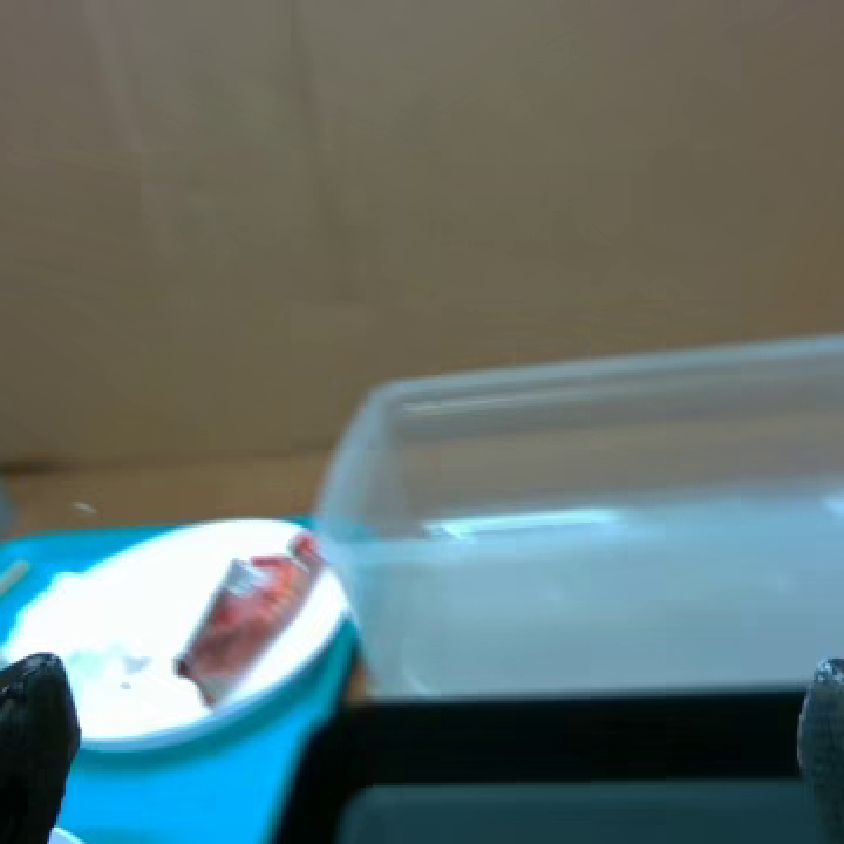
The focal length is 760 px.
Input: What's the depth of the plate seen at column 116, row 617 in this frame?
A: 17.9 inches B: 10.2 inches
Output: A
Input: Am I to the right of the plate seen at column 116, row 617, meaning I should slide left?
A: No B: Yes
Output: B
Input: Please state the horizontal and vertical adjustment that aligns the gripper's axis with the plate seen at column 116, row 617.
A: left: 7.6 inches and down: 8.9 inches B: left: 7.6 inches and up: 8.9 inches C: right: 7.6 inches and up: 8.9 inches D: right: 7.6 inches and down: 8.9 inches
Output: A
